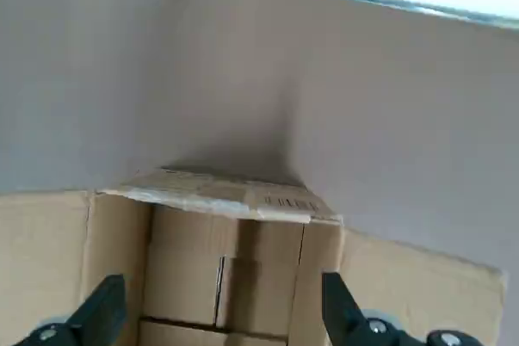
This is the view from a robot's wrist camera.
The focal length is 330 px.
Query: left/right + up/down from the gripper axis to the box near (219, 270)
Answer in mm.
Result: Left 31 mm, down 152 mm
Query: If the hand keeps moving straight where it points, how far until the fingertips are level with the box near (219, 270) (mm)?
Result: Approximately 328 mm
